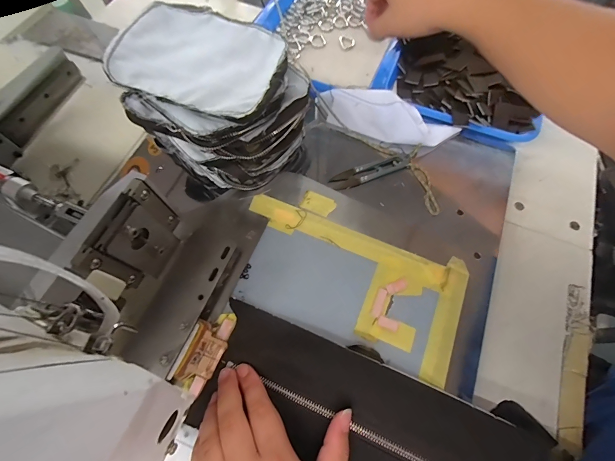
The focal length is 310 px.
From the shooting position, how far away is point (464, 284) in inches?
12.86

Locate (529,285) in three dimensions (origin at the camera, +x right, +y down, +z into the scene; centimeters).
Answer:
(25.5, 6.3, 34.8)

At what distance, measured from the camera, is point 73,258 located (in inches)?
9.11

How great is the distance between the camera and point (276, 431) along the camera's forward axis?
25.3cm

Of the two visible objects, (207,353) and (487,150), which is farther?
(487,150)

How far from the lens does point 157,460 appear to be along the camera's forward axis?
0.660 ft

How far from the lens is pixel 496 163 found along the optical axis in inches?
15.30

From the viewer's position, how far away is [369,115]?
40.5 cm

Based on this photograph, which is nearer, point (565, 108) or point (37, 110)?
point (565, 108)

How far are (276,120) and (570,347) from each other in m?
0.385

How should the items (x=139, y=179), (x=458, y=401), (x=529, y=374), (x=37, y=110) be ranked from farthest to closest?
(x=37, y=110)
(x=529, y=374)
(x=458, y=401)
(x=139, y=179)

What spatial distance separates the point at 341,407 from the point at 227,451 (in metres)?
0.101

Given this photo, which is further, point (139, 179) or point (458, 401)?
point (458, 401)

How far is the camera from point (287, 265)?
34.5cm

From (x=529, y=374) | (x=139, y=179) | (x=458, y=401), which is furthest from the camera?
(x=529, y=374)

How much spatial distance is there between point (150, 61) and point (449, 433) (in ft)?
1.391

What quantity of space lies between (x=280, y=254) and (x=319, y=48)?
1.160 ft

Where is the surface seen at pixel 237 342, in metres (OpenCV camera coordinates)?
(-0.069, 0.110, 0.312)

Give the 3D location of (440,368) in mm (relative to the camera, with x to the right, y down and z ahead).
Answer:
(129, 134, 299)

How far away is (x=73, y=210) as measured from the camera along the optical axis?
266 mm

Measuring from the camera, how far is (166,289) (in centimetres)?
31.9

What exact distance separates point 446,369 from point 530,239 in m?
0.197

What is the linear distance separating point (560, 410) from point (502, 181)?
0.253 metres
